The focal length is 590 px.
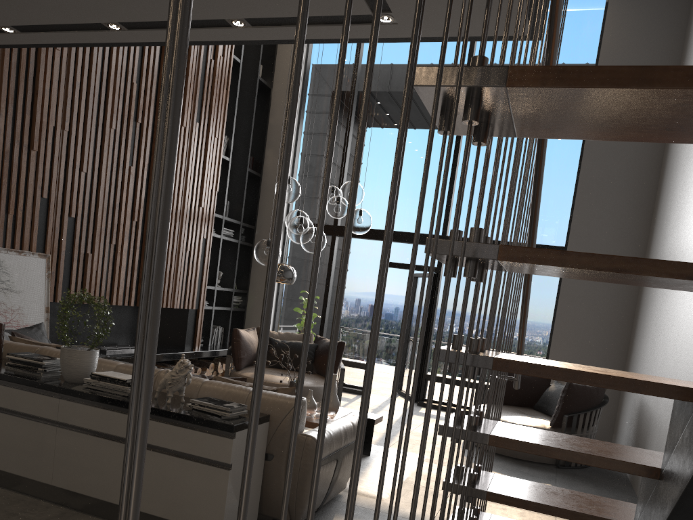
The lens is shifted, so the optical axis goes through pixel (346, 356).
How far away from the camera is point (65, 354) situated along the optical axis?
3491 mm

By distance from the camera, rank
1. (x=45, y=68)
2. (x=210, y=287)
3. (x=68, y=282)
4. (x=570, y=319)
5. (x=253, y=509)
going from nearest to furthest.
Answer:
(x=253, y=509) → (x=45, y=68) → (x=68, y=282) → (x=570, y=319) → (x=210, y=287)

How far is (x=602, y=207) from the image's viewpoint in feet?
25.5

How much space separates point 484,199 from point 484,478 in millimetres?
7245

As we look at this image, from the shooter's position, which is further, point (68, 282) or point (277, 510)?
point (68, 282)

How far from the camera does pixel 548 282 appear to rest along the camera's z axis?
27.2 feet

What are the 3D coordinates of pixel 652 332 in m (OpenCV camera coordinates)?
(3.12, -0.24, 6.04)

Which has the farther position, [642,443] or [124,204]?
[124,204]

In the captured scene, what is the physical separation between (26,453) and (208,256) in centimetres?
495

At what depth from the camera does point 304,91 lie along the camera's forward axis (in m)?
9.31

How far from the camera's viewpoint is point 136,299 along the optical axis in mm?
6857

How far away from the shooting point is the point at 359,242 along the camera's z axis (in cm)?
920

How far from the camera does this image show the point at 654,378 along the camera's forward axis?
4.37 feet

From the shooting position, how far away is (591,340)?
7894 millimetres

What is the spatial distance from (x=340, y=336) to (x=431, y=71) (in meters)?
8.49

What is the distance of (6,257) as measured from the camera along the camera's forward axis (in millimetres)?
5133

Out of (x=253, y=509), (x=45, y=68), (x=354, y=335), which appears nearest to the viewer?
(x=253, y=509)

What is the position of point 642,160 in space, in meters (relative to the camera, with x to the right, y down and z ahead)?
(3.79, -2.52, 7.59)

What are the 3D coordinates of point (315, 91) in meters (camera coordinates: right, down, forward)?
(-0.50, -4.18, 9.32)

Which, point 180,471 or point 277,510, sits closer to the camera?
point 180,471

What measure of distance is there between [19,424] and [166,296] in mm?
4035

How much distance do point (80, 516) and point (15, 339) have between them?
64.8 inches

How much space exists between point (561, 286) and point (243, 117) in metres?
5.27
